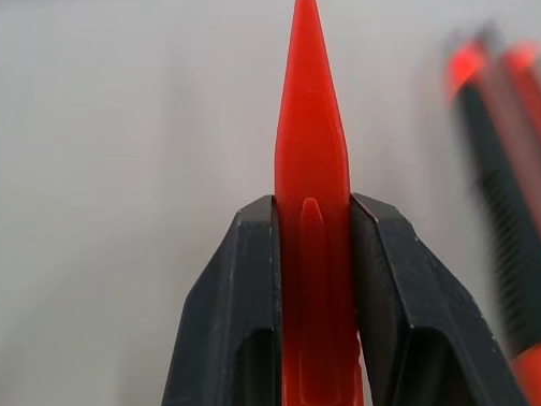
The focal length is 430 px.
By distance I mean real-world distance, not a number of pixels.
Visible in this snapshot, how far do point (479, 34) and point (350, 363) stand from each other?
0.457ft

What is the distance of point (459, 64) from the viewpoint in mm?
150

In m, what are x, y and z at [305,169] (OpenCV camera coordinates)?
(0.007, -0.007, 0.086)

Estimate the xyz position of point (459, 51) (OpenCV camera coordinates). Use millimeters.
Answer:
(71, -57, 156)

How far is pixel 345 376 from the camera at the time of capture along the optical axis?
0.274 ft

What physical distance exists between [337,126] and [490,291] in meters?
0.062

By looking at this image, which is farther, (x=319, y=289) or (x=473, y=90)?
(x=473, y=90)

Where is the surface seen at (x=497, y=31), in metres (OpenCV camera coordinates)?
(0.088, -0.067, 0.160)

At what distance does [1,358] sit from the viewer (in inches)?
4.42

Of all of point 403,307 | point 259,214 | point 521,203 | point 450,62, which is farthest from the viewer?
point 450,62

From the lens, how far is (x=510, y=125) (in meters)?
0.128

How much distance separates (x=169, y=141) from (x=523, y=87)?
0.119 metres

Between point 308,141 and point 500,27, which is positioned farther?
point 500,27

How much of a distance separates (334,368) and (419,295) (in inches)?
1.17

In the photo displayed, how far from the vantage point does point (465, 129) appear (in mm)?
137

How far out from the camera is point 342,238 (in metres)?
0.084

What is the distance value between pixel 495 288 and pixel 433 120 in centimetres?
5.8

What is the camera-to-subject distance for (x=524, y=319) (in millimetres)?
101

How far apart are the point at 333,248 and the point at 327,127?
0.025 metres

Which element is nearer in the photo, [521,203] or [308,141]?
[308,141]

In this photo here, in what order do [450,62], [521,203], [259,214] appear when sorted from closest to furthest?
[259,214] → [521,203] → [450,62]

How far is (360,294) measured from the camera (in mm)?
81

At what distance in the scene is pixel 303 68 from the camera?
0.304 feet
